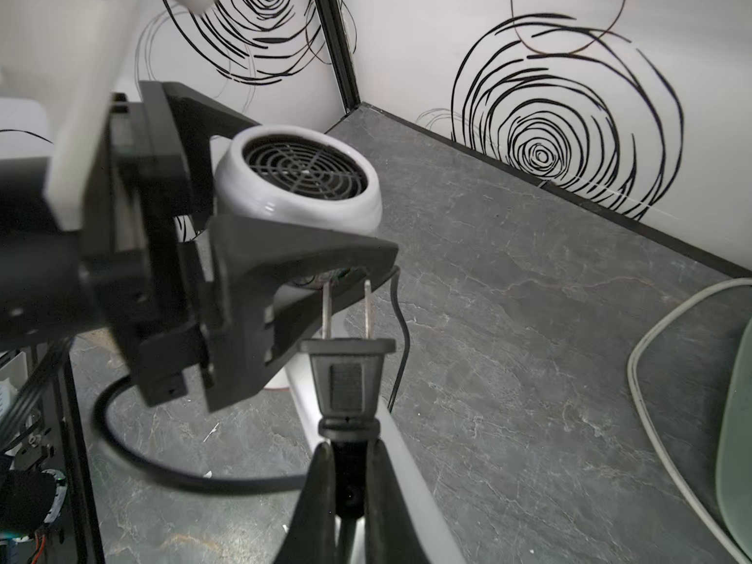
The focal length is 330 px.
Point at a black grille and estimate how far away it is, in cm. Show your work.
Pixel: (305, 166)
Opposite edges: (243, 152), (367, 183)
Apparent size = sqrt((367 - 243)**2 + (183 - 152)**2) = 128 px
Actual size ~ 5.1 cm
Distance from the camera = focal length * actual size / apparent size = 330 * 5.1 / 128 = 13.1 cm
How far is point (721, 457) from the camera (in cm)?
26.7
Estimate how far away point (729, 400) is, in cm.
28.4
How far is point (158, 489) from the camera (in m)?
0.40
